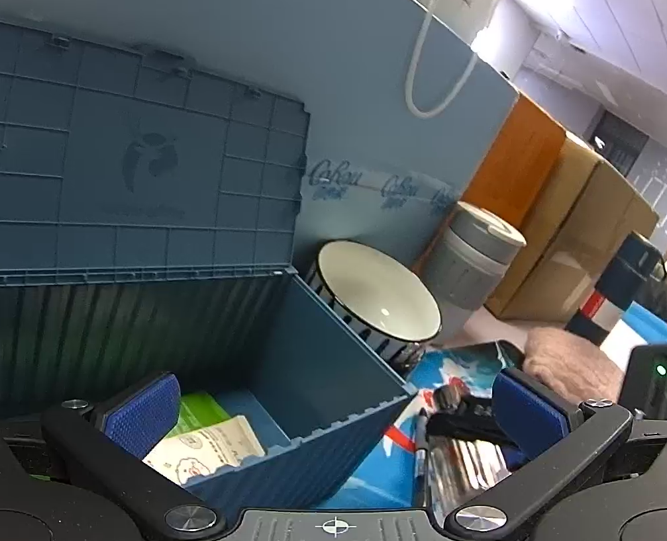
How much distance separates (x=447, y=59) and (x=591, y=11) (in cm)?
495.6

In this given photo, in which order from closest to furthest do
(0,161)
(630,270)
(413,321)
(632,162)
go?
1. (0,161)
2. (413,321)
3. (630,270)
4. (632,162)

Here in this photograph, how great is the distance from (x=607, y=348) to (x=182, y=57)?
3.127 ft

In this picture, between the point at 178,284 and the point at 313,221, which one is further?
the point at 313,221

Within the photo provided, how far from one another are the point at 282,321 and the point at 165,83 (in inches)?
6.25

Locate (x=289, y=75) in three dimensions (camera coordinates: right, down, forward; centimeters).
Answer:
(-2.5, -10.9, 26.2)

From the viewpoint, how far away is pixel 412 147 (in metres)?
0.385

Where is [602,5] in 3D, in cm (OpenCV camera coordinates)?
(248.2, -243.0, 359.5)

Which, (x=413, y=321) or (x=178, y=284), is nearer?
(x=178, y=284)

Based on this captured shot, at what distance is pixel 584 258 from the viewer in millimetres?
721

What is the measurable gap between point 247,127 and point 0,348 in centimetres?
16.6

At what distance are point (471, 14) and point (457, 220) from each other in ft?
0.673

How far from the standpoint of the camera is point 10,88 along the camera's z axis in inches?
5.93

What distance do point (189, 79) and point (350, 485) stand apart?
0.255 m

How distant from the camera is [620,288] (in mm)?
629

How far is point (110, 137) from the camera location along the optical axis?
0.192 meters

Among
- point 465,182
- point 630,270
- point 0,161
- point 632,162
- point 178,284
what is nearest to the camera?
point 0,161

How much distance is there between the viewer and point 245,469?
0.526ft

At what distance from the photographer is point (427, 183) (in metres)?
0.437

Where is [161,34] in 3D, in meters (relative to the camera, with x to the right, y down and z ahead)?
(-0.078, -0.106, 0.197)

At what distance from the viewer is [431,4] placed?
11.74 inches

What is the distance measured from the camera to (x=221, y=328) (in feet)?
0.929
